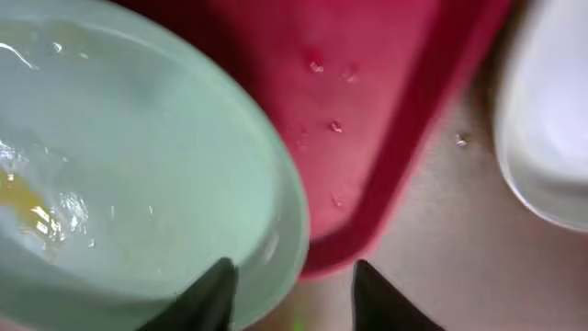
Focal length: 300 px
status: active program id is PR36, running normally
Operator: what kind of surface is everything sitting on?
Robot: it looks like a plain greyish-brown surface with some water drops on it.
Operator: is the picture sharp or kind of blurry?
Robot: pretty blurry
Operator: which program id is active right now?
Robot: the active program id is PR36.
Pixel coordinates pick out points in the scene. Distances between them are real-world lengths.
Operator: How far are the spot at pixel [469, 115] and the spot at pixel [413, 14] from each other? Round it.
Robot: Estimated: 2 inches.
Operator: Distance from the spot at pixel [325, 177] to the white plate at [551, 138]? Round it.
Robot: Around 4 inches.
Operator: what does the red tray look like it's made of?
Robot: probably plastic
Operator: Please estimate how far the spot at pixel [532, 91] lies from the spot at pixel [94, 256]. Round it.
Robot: ~9 inches
